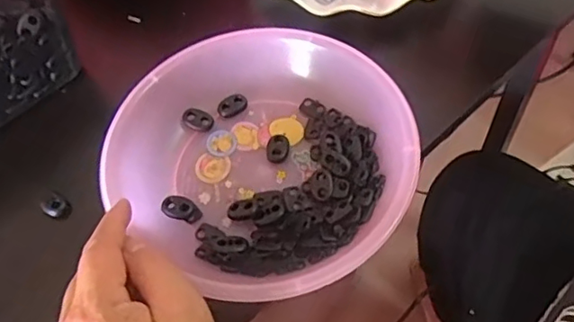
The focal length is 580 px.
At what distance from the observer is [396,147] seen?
1.195ft

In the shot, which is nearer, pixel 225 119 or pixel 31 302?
pixel 31 302

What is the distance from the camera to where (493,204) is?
1.897ft

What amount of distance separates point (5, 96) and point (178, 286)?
21.5cm

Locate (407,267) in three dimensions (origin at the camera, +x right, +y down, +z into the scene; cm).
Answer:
(22.0, 19.6, 106.4)

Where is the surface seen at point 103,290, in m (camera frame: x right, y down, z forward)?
(-0.089, 0.063, 0.282)

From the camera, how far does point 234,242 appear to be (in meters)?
0.36

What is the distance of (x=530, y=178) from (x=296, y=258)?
37.3cm

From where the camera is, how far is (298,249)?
0.36 meters

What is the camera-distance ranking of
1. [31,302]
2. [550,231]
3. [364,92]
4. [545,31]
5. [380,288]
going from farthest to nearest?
[380,288] → [550,231] → [545,31] → [364,92] → [31,302]

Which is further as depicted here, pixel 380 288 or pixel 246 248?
pixel 380 288

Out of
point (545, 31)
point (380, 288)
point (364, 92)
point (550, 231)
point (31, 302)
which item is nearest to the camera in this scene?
point (31, 302)

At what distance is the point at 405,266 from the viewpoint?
1065 millimetres

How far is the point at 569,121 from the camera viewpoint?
44.40 inches

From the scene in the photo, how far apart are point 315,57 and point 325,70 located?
0.47 inches

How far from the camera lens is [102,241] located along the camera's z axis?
301 millimetres

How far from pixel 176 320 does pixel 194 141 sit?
0.506 ft

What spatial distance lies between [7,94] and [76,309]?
0.21 m

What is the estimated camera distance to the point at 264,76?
0.42 metres

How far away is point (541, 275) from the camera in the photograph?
50.4 centimetres

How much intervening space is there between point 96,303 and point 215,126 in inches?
6.70

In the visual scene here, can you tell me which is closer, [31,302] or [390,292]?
[31,302]

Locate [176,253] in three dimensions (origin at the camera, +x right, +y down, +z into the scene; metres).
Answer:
(-0.067, 0.056, 0.352)
